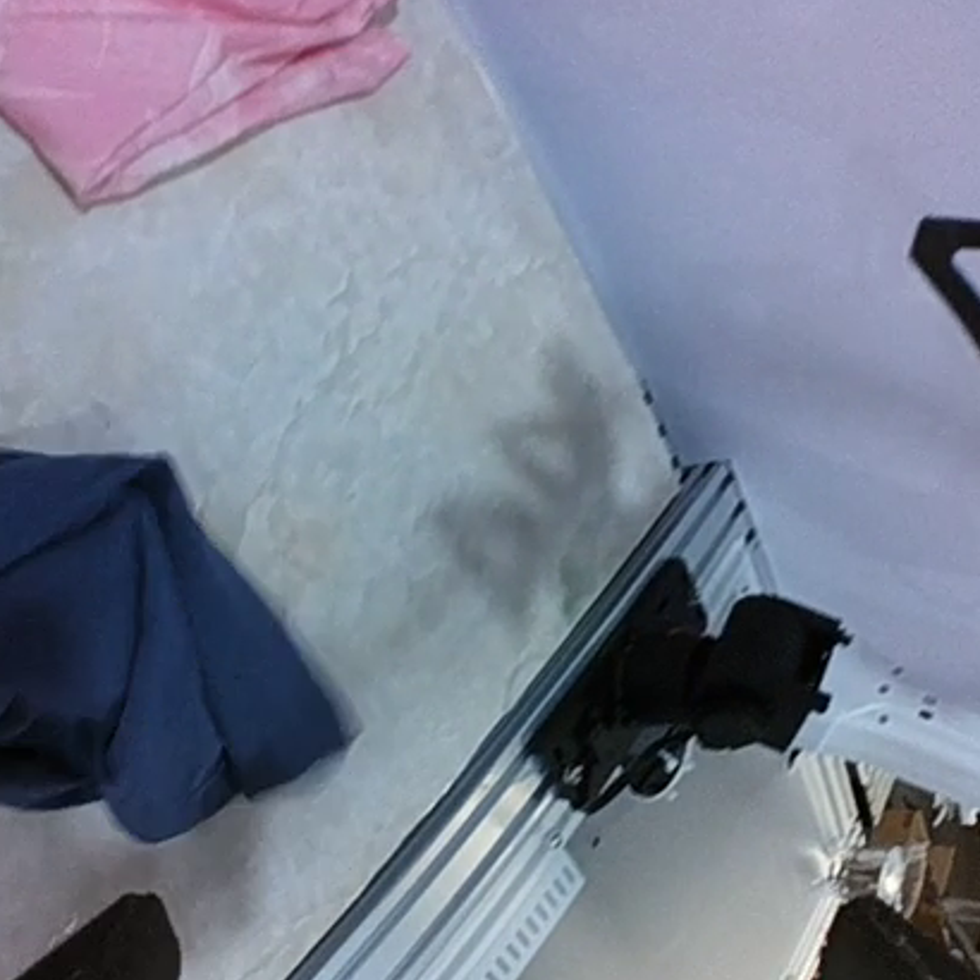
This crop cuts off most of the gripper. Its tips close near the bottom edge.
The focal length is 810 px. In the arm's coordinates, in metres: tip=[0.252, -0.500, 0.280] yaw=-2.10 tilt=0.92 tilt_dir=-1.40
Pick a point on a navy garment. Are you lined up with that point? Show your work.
Navy garment: pixel (20, 629)
Going straight down, the gripper lands at: (41, 725)
Offset right in the image ≈ -0.010 m
Offset up in the image ≈ 0.035 m
Image right, in the arm's axes = (cos(yaw), sin(yaw)) = (cos(-2.10), sin(-2.10)) = (-0.505, -0.863)
Image up, in the arm's axes = (-sin(yaw), cos(yaw)) = (0.863, -0.505)
Move = offset right * image right + offset up * image up = -0.010 * (-0.505, -0.863) + 0.035 * (0.863, -0.505) = (0.035, -0.009) m
Target = tip + move = (0.252, -0.500) + (0.035, -0.009) = (0.287, -0.509) m
Length of the move = sqrt(0.035^2 + (-0.009)^2) = 0.036 m
Lined up (within 0.02 m)? 0.036 >= 0.02, so no
